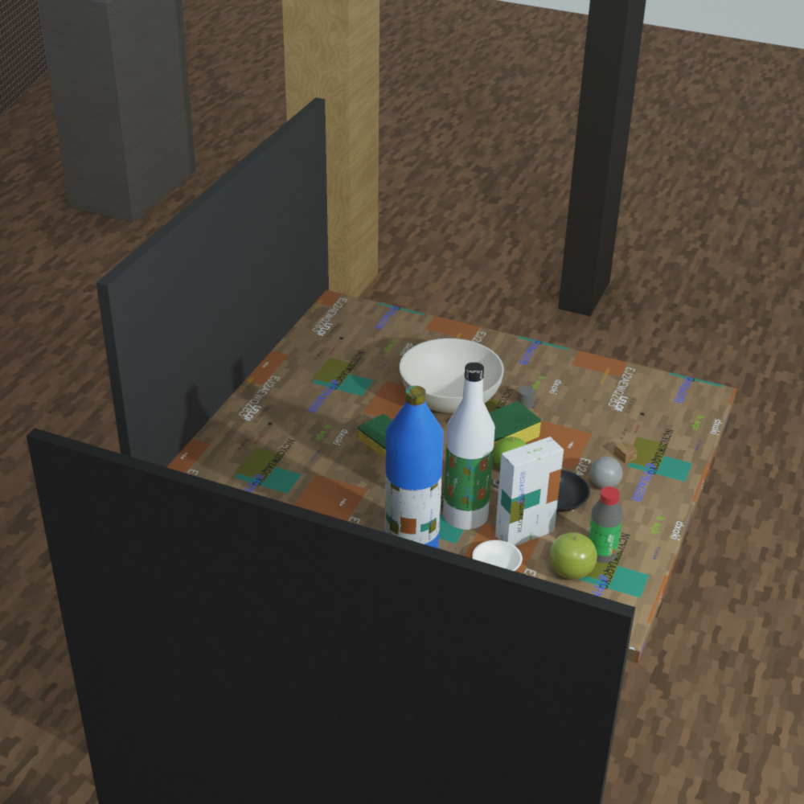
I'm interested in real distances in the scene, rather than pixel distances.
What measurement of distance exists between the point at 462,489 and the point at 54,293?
2.556 m

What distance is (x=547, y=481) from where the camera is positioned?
6.844 ft

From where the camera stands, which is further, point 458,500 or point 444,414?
point 444,414

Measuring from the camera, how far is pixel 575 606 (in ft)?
5.405

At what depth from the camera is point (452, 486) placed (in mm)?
2125

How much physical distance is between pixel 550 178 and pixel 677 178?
493mm

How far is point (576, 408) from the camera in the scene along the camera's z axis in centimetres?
244.3

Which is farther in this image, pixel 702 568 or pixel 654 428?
pixel 702 568

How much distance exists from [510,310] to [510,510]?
2.230m

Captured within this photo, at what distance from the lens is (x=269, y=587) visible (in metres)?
1.865

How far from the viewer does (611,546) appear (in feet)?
6.851

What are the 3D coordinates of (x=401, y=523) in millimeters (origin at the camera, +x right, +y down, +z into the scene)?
(-1, 191, 2052)

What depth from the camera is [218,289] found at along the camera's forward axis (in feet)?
7.547

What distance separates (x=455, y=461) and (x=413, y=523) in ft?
0.412

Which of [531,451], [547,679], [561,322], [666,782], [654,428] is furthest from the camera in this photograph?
[561,322]

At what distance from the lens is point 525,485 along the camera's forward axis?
6.770 ft

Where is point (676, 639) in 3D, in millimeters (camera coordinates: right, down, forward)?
(651, 563, 3097)
